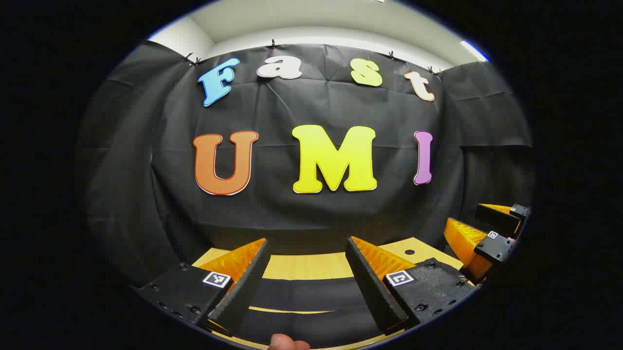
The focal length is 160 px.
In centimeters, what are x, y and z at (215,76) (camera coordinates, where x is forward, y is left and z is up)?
(53.9, 50.2, 61.0)

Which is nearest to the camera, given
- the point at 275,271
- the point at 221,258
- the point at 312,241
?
the point at 221,258

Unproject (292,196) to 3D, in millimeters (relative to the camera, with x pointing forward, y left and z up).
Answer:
(591, 66, -83)

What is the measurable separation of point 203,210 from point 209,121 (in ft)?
1.490

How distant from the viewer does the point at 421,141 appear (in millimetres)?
589

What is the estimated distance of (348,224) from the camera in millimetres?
613

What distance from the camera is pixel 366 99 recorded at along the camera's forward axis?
0.612 metres

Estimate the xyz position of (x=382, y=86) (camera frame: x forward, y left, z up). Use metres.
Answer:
(0.613, -0.373, 0.534)

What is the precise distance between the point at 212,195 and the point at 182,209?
196mm

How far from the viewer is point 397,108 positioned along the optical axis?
1.980 feet

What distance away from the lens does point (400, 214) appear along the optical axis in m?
0.626

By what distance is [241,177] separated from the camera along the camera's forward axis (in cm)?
57.2

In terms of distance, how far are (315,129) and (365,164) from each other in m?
0.257

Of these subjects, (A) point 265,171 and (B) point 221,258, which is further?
(A) point 265,171

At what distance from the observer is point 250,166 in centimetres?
57.7

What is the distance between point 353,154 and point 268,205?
40.6cm

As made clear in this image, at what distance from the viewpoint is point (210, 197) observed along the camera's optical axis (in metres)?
0.563

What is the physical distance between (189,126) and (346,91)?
30.33 inches

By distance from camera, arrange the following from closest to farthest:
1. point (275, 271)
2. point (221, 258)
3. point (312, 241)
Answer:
point (221, 258) → point (275, 271) → point (312, 241)

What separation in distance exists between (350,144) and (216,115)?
60.6cm

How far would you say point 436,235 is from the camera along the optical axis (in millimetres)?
605

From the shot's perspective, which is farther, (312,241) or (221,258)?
(312,241)
